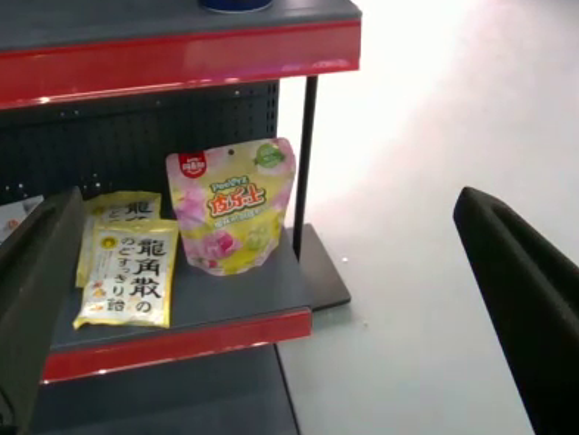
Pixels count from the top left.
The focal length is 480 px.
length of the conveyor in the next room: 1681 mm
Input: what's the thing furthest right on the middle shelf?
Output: a pink and yellow candy pouch
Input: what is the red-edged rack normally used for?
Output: displaying or storing goods
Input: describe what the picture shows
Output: A gripper camera view of a dark shelf unit with red edges holding a few colorful snack packages, beside a pale floor.
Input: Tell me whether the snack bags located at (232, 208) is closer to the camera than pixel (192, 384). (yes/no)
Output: yes
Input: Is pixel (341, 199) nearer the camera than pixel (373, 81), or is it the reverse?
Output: pixel (341, 199)
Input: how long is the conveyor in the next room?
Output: 1681 mm
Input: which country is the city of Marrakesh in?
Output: Marrakesh is in Morocco.
